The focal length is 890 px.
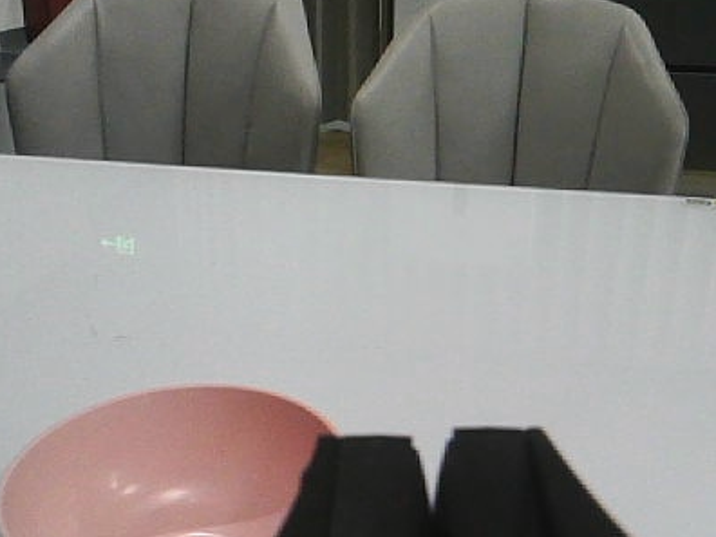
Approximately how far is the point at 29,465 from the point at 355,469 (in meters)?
0.308

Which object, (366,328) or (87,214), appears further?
(87,214)

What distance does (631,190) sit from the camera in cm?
122.9

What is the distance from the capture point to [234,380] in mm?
545

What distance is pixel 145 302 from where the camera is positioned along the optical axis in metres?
0.647

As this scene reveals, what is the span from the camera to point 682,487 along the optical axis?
1.469ft

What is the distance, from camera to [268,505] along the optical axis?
0.407 metres

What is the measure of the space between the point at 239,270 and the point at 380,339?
16.0cm

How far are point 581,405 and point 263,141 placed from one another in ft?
3.045

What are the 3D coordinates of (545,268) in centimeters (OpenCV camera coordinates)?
(15.2, 0.0, 71.3)

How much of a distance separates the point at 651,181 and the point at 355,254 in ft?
2.064

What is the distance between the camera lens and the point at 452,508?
0.319ft

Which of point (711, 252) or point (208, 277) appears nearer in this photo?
point (208, 277)

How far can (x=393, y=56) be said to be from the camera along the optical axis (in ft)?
4.219

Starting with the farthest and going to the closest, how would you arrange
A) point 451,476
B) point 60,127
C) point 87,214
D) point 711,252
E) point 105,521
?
1. point 60,127
2. point 87,214
3. point 711,252
4. point 105,521
5. point 451,476

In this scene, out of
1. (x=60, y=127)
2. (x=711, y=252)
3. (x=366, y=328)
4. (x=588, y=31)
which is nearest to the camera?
(x=366, y=328)

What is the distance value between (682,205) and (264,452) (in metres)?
0.597

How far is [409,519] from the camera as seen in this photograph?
0.093 m

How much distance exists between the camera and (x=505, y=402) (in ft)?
1.719

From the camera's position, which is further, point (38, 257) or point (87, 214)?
point (87, 214)

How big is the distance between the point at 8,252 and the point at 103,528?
0.401 meters

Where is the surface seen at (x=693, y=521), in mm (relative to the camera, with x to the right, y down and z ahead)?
(161, 122, 423)

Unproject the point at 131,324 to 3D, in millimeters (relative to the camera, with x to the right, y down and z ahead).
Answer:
(-153, 38, 613)
